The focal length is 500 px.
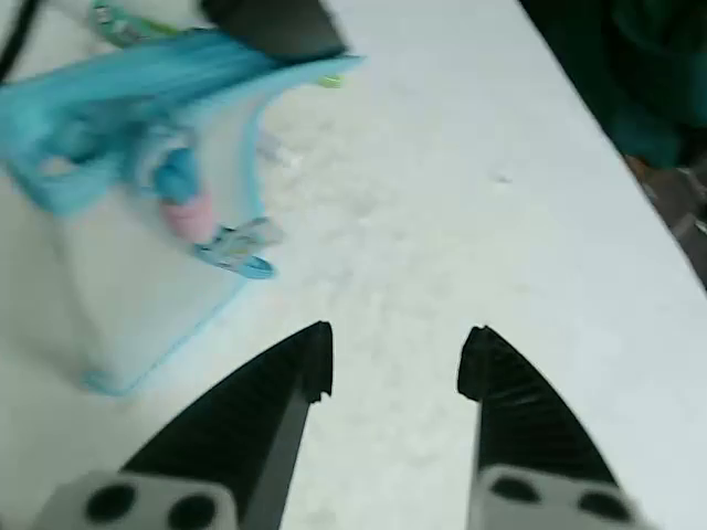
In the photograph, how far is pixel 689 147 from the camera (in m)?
0.806

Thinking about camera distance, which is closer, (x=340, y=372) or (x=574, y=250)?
(x=340, y=372)

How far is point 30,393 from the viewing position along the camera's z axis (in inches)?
10.66

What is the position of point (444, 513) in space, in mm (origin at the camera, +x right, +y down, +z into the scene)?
(54, 169, 340)

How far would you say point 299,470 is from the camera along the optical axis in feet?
1.027

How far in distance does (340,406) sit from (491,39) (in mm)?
358

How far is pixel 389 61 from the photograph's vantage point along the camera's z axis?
1.362ft

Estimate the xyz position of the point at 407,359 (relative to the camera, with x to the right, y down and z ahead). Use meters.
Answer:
(0.031, 0.068, 0.357)

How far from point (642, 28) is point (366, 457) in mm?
666

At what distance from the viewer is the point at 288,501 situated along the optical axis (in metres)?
0.306

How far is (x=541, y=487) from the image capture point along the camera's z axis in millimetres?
77

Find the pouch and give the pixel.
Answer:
(143, 220)

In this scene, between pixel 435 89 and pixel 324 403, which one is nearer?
pixel 324 403

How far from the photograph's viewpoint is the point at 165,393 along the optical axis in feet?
0.968

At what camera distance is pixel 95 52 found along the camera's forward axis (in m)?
0.327

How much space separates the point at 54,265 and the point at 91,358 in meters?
0.058

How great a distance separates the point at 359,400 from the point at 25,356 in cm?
19.8
